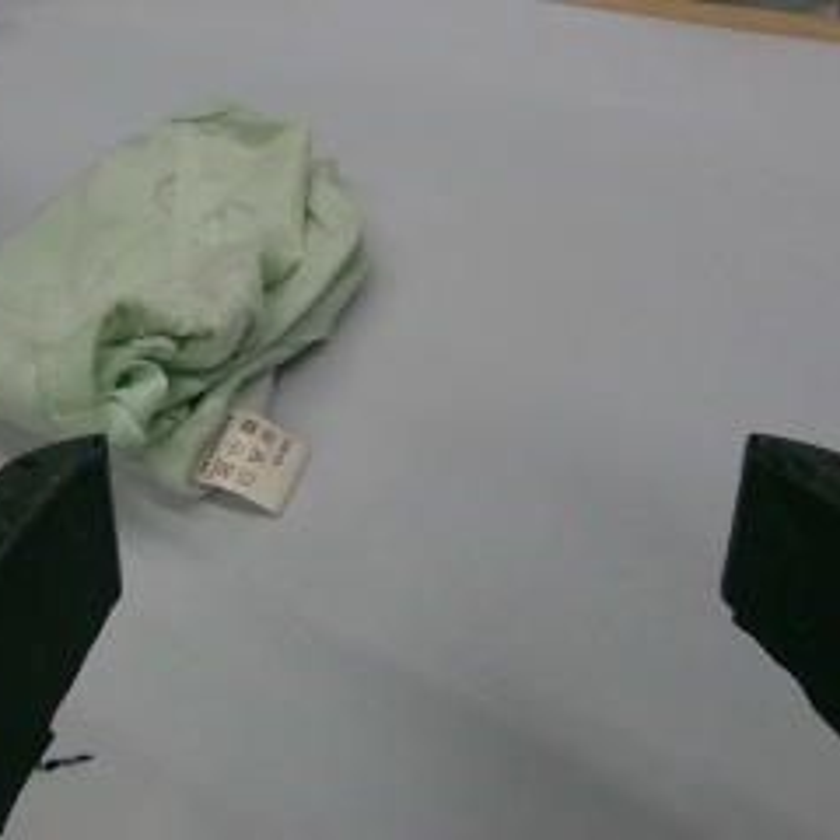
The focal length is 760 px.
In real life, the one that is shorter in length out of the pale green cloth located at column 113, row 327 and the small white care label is the small white care label.
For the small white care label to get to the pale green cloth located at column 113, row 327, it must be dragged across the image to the left.
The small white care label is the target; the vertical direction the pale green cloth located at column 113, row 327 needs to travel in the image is down.
